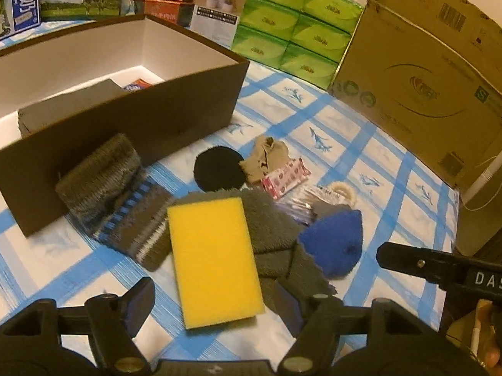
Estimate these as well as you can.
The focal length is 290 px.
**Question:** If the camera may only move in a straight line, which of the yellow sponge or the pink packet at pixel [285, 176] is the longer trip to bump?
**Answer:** The pink packet

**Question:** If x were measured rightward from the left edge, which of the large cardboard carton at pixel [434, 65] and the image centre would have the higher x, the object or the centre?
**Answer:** The object

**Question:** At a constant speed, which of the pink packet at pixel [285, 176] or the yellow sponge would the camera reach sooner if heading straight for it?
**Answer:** The yellow sponge

